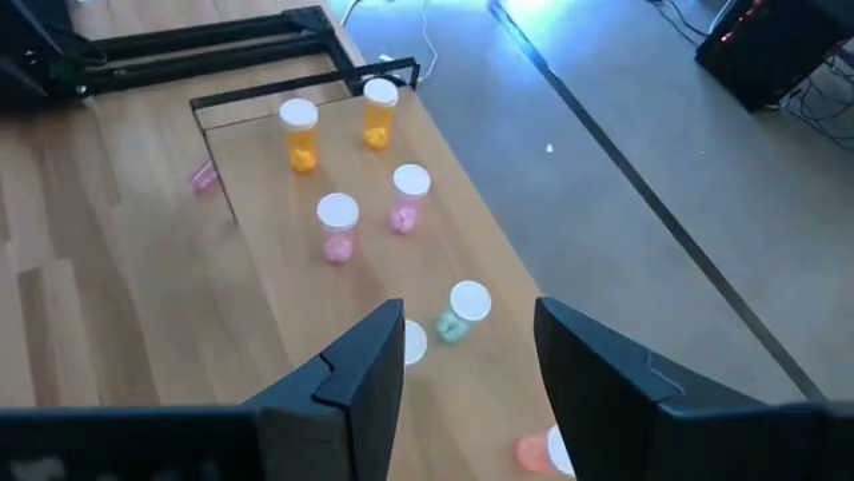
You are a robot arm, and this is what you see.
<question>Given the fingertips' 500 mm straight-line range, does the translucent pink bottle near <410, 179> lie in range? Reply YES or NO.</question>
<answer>YES</answer>
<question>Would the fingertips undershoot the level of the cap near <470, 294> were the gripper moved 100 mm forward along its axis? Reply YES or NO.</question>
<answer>YES</answer>
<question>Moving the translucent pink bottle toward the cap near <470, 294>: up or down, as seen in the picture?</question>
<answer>Down</answer>
